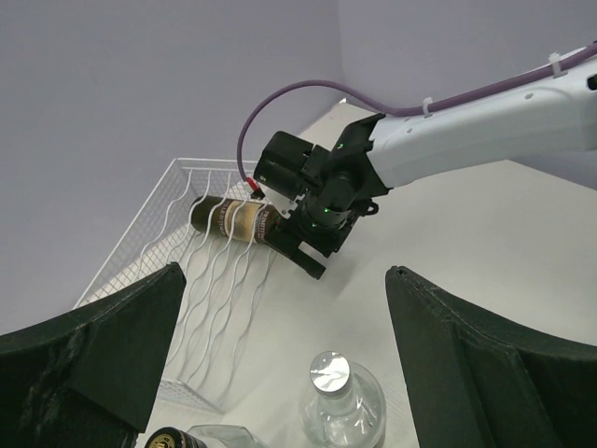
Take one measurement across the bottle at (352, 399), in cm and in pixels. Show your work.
Real size: about 8.6 cm
Edges: (300, 399), (384, 399)
Size in the image = 384 - 300 = 84 px
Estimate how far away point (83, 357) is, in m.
0.081
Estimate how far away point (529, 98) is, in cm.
26.0
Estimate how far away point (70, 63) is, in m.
0.504
